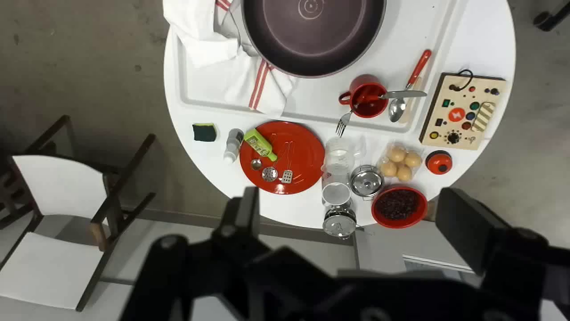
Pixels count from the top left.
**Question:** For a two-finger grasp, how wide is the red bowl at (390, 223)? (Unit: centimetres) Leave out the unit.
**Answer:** 15.5

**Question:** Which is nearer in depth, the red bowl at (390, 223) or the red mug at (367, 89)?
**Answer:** red mug

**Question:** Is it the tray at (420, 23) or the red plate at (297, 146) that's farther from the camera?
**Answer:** red plate

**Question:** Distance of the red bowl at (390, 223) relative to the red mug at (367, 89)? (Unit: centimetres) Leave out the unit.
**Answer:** 41.7

